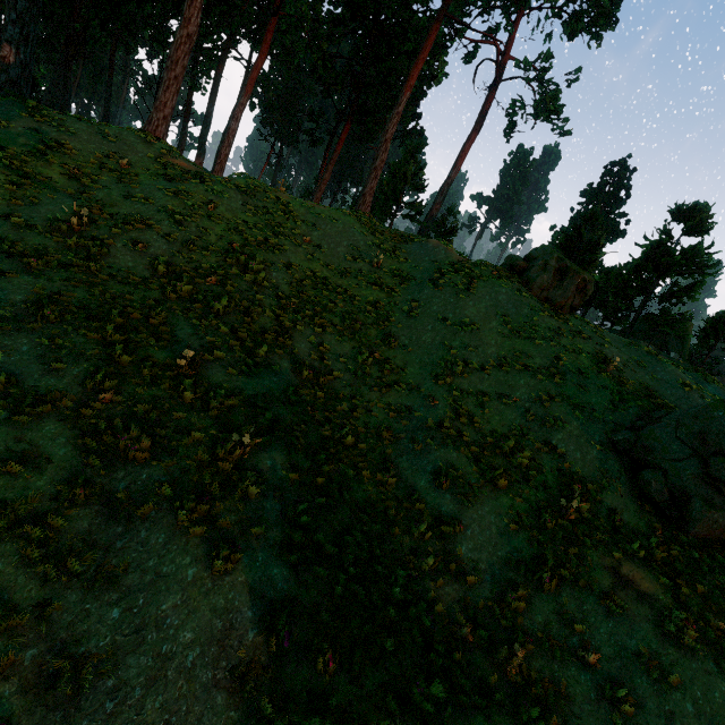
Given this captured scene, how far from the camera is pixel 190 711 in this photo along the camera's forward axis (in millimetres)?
5047

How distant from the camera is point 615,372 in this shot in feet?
49.8

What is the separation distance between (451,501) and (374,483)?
2130 mm

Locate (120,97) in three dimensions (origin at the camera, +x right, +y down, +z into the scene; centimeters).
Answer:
(-4645, -5080, 6962)

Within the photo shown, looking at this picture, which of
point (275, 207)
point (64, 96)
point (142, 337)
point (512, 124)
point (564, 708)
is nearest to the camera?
point (564, 708)

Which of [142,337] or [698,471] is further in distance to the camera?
[698,471]

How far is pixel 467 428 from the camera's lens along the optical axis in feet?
38.9

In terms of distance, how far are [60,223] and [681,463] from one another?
65.3 ft

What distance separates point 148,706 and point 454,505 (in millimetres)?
7165

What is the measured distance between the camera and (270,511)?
292 inches

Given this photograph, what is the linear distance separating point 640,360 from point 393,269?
12.2 metres

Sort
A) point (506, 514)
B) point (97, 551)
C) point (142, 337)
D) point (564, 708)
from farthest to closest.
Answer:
point (506, 514) → point (142, 337) → point (564, 708) → point (97, 551)

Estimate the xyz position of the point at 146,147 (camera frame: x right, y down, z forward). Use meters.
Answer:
(-9.39, -9.34, 15.77)

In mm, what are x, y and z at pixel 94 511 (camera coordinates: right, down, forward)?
(-4564, 2538, 6176)

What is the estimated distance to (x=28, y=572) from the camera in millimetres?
5348

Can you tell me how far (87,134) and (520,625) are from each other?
21.9 m

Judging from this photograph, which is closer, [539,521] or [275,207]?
[539,521]

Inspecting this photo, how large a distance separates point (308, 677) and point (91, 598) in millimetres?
3613

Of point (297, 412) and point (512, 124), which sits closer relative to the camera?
point (297, 412)

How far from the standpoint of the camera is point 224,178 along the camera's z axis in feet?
51.9

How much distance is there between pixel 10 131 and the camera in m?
13.0

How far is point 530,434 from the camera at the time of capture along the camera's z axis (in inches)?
479

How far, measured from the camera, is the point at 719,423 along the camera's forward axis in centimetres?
1032
